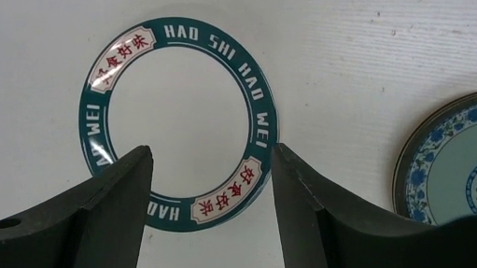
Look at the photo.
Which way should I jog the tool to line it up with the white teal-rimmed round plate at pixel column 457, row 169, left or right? The white teal-rimmed round plate at pixel column 457, row 169? right.
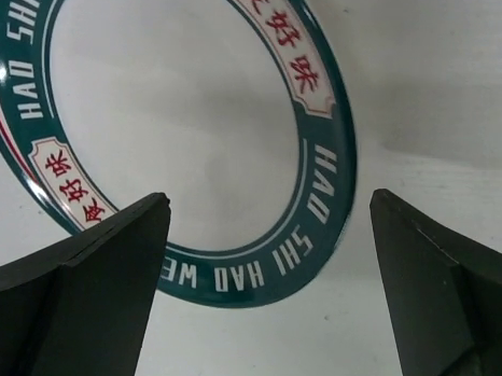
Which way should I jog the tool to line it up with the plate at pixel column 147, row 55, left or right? The plate at pixel column 147, row 55? left.
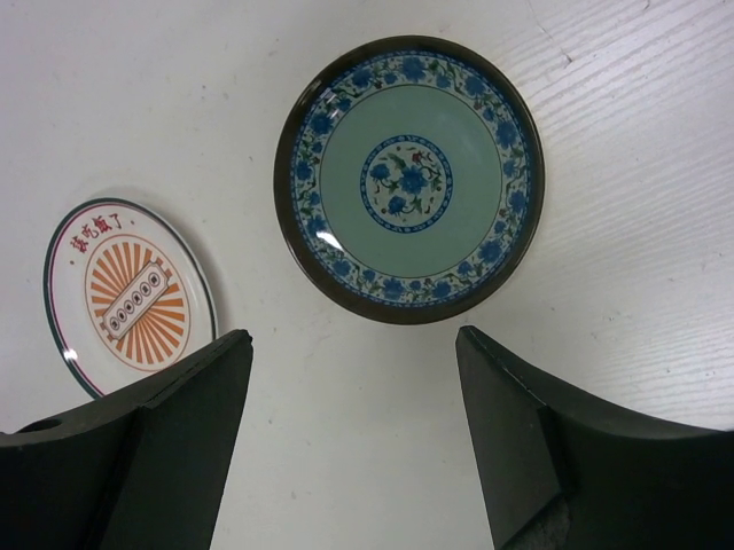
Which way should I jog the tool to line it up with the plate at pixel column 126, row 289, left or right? The plate at pixel column 126, row 289? left.
